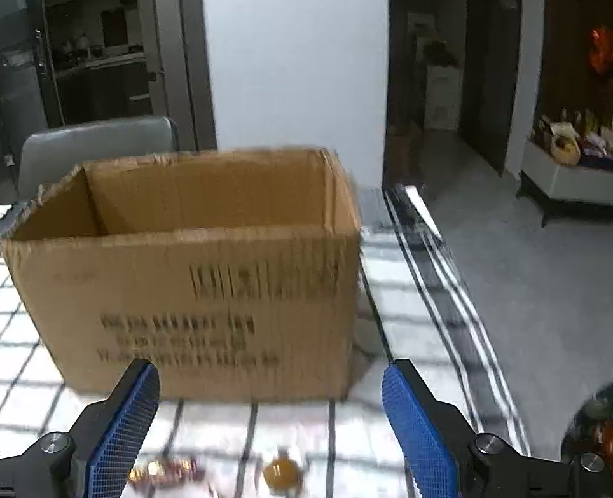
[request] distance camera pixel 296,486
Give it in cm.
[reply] 23
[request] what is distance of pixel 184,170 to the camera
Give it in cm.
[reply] 33
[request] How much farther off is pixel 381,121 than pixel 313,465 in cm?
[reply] 107
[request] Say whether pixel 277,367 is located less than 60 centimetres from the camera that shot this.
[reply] yes
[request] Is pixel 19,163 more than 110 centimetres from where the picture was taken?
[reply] yes
